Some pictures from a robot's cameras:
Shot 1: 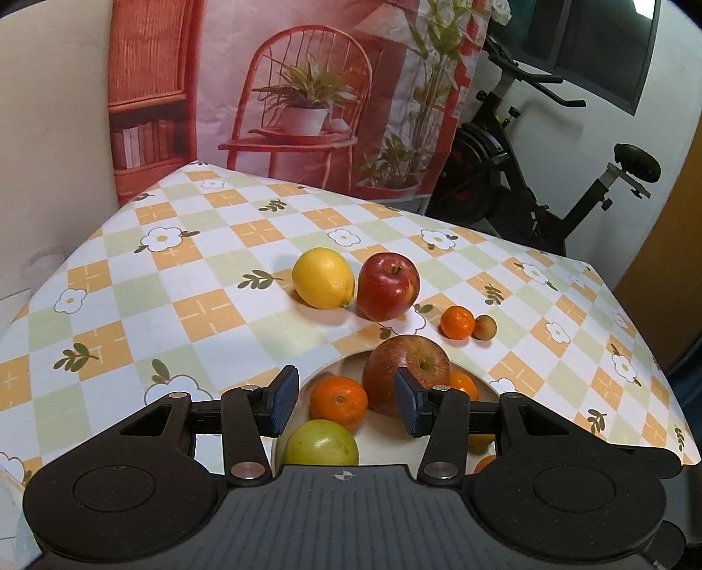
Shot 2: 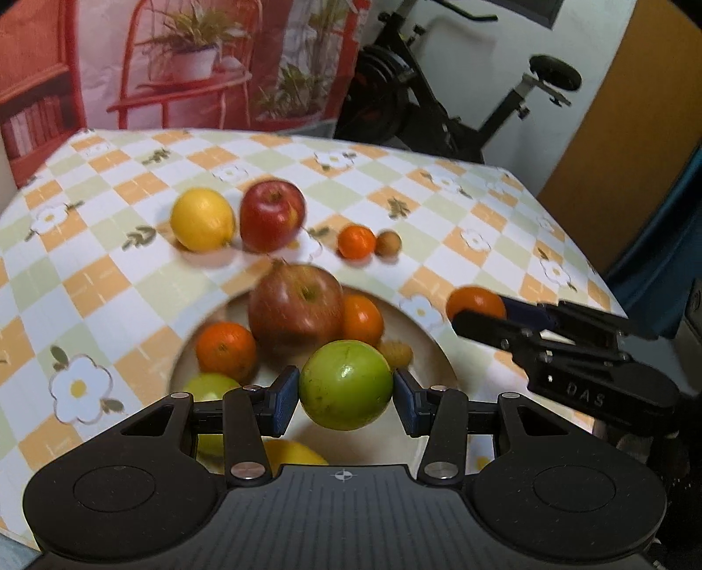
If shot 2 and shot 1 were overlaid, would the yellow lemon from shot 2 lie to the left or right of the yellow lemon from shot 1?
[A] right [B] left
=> [B] left
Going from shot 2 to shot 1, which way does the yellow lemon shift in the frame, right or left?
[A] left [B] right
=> [B] right
